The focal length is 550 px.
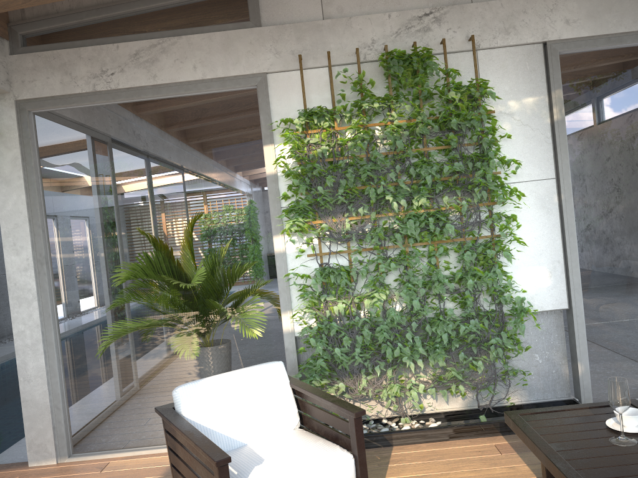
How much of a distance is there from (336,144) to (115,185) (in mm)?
1637

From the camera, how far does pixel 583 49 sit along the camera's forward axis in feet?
12.9

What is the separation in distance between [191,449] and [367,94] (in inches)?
99.1

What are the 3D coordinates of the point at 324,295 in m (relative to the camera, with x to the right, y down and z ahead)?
(0.04, 0.40, 3.84)

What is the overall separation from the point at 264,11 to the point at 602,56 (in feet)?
7.99

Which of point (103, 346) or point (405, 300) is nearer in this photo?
point (405, 300)

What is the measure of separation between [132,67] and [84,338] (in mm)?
2000

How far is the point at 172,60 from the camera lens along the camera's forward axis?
3942 millimetres

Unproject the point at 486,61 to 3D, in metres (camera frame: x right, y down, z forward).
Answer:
(1.20, -1.27, 3.94)

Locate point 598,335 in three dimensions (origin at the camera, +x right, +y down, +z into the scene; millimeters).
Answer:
(2017, 699, 3988)

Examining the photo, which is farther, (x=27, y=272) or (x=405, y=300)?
(x=27, y=272)

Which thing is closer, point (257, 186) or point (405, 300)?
point (405, 300)

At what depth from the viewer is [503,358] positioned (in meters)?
3.89

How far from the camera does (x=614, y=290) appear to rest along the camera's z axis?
3980 millimetres

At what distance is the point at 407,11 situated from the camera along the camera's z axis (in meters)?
3.90

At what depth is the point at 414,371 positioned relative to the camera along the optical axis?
12.3 feet

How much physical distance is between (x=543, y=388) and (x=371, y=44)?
279cm

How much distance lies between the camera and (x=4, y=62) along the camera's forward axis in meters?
3.92

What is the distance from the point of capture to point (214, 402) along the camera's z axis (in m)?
2.92

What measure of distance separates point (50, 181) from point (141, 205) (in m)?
0.68

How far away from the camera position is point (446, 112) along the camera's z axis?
3846 millimetres
